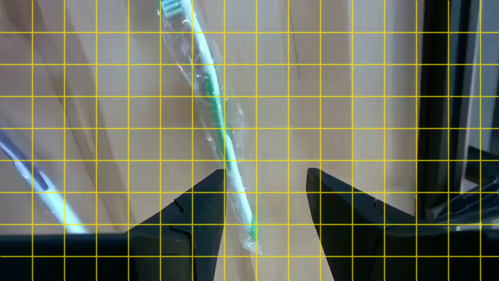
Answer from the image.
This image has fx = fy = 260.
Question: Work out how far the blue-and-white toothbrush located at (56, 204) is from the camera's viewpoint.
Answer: 15.7 cm

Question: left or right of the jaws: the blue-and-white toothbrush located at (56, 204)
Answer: left

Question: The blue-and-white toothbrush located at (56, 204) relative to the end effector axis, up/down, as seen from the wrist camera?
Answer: down 3.8 cm

